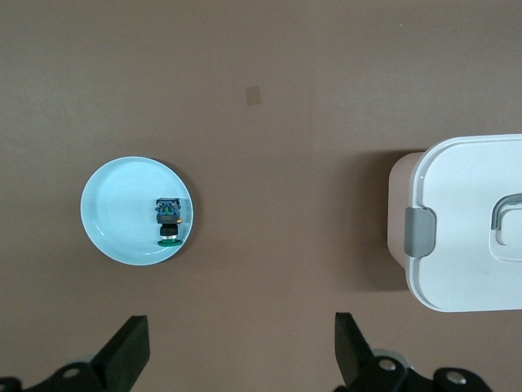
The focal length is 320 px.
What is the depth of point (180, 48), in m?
0.499
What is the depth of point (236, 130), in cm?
52.3
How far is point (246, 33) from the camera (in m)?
0.499
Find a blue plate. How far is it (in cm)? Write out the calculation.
Position in the image: (120, 193)
Endpoints: (81, 211), (192, 211)
Size in pixels = 192 - 81 = 111 px
Actual size ≈ 18.1 cm
Distance from the camera = focal length × actual size / size in pixels = 320 × 18.1 / 111 = 52.2 cm
